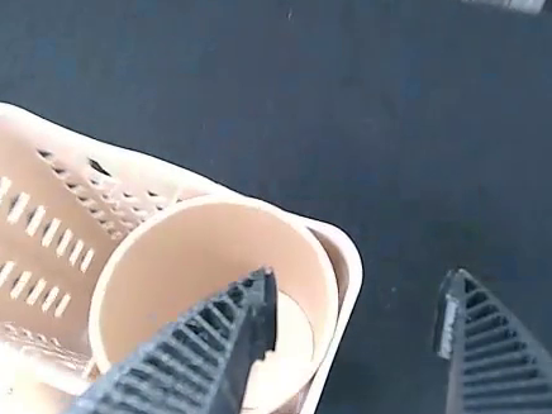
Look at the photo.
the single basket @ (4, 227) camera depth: 0.231 meters.
